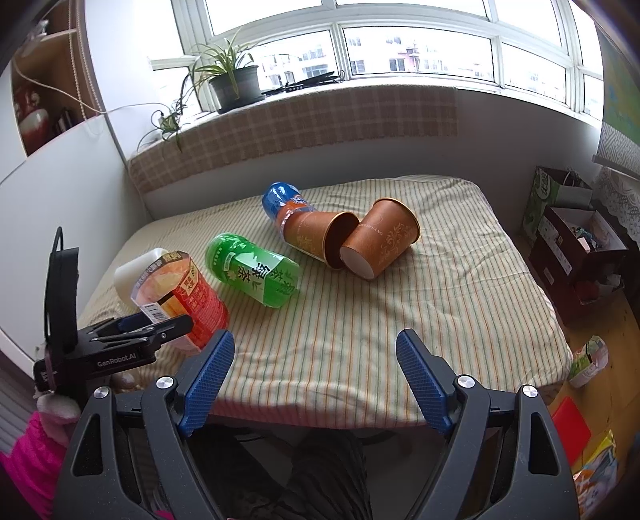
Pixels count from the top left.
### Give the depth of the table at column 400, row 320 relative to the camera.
0.238 metres

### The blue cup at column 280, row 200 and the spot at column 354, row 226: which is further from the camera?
The blue cup at column 280, row 200

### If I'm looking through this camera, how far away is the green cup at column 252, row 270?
0.259 metres

